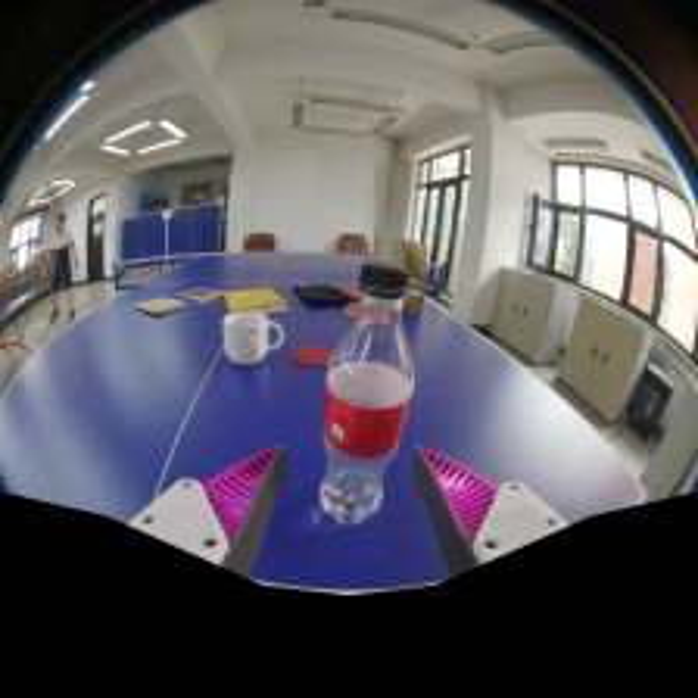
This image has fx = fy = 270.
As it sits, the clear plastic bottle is 239 millimetres tall.
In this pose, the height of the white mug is 84 millimetres.
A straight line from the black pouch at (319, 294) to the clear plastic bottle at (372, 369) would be 891 millimetres long.
